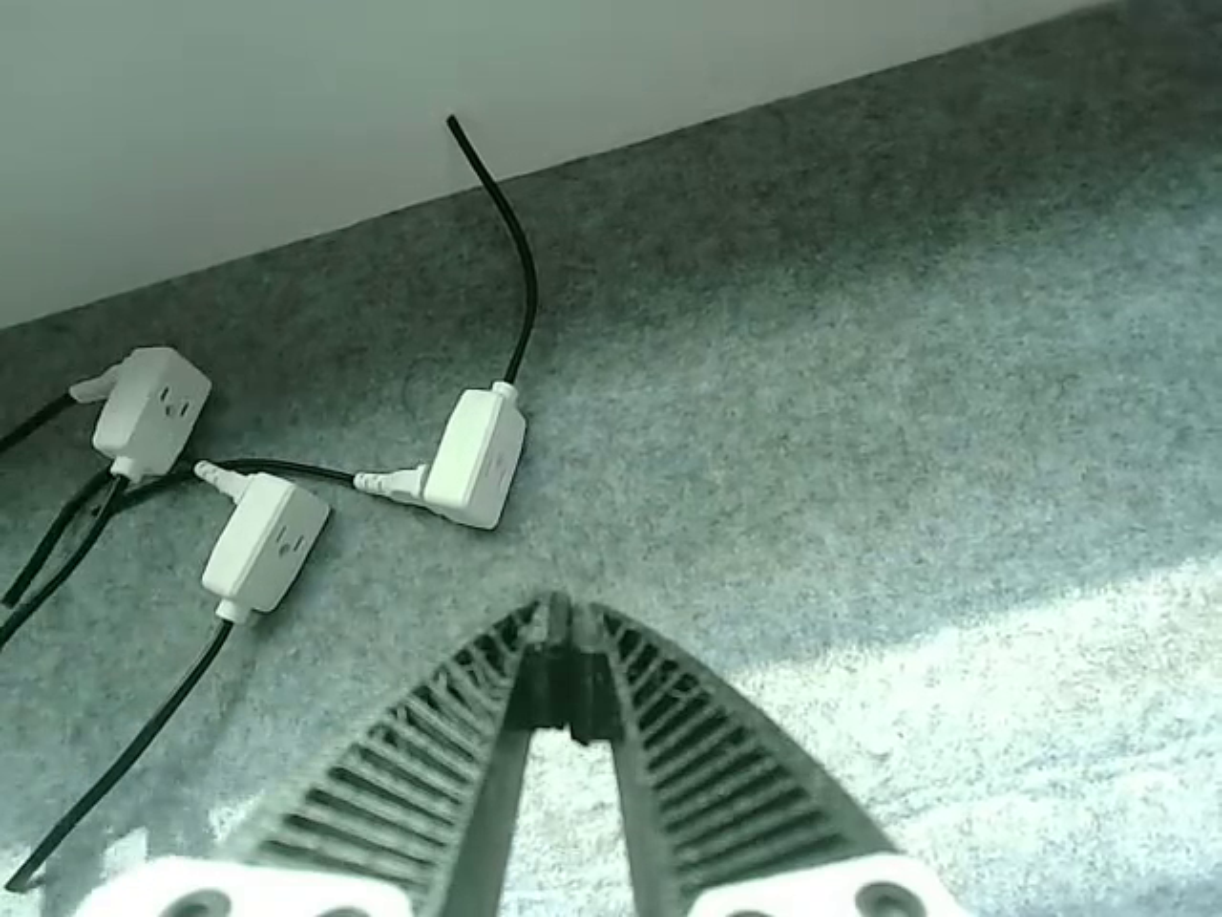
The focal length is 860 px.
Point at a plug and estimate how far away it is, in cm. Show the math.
Location: (159, 392)
Opposite edges: (116, 472), (176, 352)
Size in the image = √((176 − 116)² + (472 − 352)²) = 134 px
Actual size ≈ 5.6 cm
Distance from the camera = focal length × actual size / size in the image = 860 × 5.6 / 134 = 35.9 cm
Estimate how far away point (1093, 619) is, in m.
0.296
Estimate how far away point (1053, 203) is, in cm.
35.7
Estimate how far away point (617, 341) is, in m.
0.367
